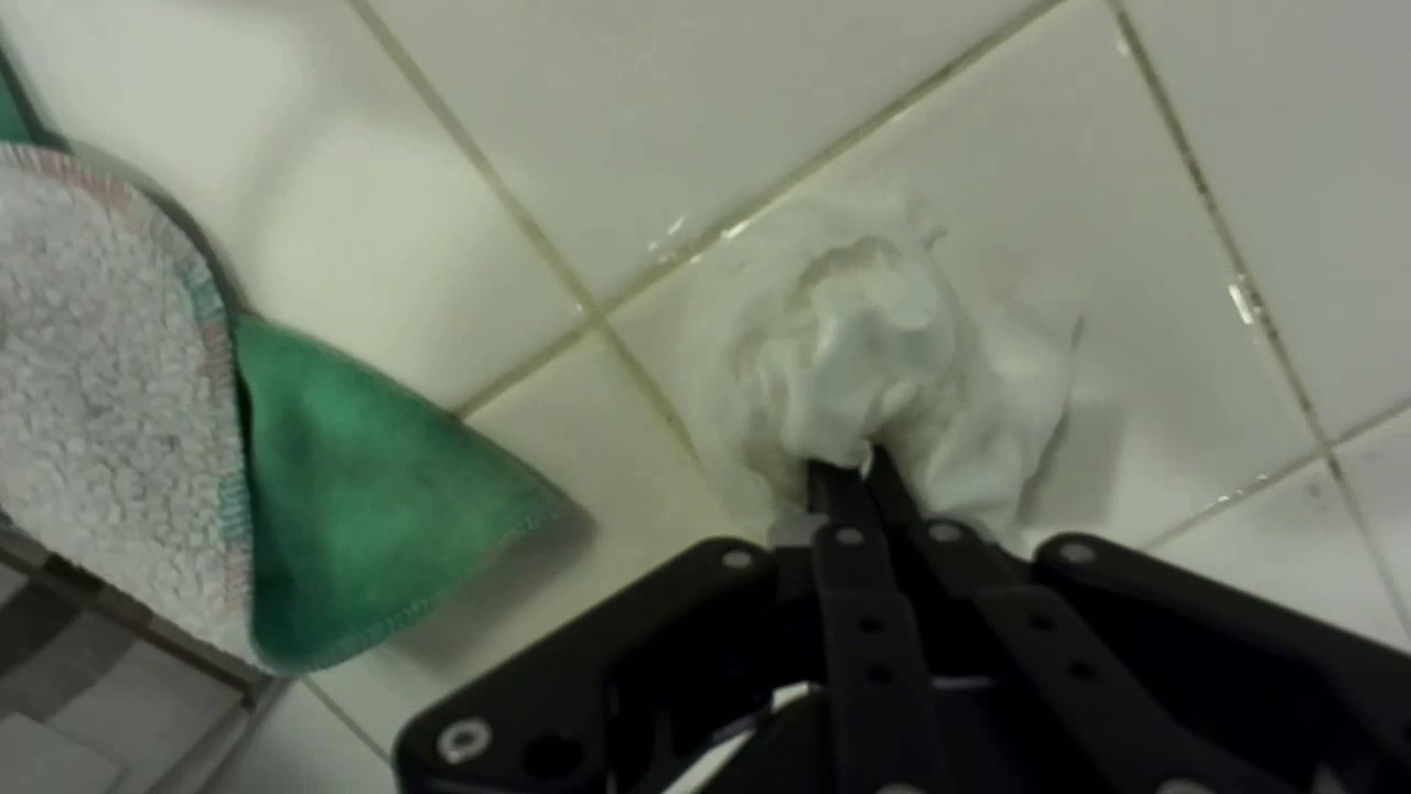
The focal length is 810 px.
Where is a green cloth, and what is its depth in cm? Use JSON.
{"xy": [375, 497], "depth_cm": 15.4}
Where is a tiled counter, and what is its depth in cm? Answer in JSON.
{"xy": [1169, 210], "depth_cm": 15.6}
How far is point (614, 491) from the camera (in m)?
0.176
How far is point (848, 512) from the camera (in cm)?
13.7
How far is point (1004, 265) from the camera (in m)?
0.159
